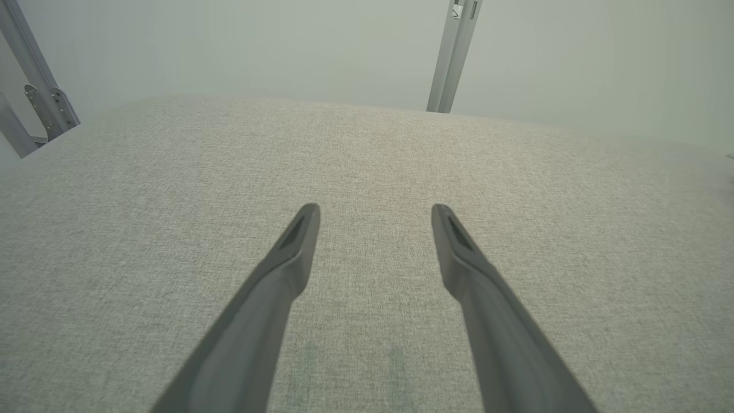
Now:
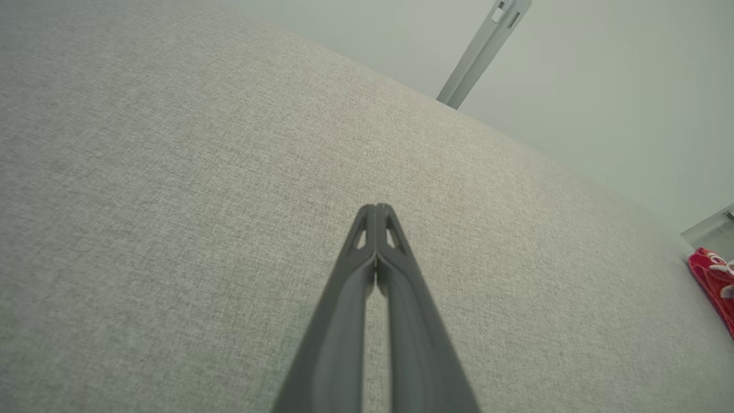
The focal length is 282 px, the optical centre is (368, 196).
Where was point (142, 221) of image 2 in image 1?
[167, 311]
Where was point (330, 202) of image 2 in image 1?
[329, 244]
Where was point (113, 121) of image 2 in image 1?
[130, 231]
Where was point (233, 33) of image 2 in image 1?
[217, 119]
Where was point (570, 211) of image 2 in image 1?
[585, 174]
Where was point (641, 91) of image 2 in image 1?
[629, 27]
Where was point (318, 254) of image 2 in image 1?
[326, 297]
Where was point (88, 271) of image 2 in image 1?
[131, 366]
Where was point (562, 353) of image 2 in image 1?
[607, 329]
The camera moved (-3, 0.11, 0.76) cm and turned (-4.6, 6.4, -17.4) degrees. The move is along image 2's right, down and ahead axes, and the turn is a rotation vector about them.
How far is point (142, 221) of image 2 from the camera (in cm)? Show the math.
Same point in image 1: (167, 311)
Lens distortion: small
Without the rotation = (167, 311) rotated by (4.6, -6.4, 17.4) degrees = (96, 221)
Parallax in x = 96 − 142 = -46 px
Pixels from centre = 96 − 368 = -272 px
Depth = (focal length × move right − pixels from centre × move ahead) ÷ parallax = (282 × (-3) − (-272) × 0.76) ÷ (-46) = (-846 − (-206.72)) ÷ (-46) = -639.28 ÷ (-46) = 13.9 cm
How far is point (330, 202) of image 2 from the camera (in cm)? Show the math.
Same point in image 1: (329, 244)
Lens distortion: small
Without the rotation = (329, 244) rotated by (4.6, -6.4, 17.4) degrees = (288, 203)
Parallax in x = 288 − 330 = -42 px
Pixels from centre = 288 − 368 = -80 px
Depth = (focal length × move right − pixels from centre × move ahead) ÷ parallax = (282 × (-3) − (-80) × 0.76) ÷ (-42) = (-846 − (-60.8)) ÷ (-42) = -785.2 ÷ (-42) = 18.7 cm
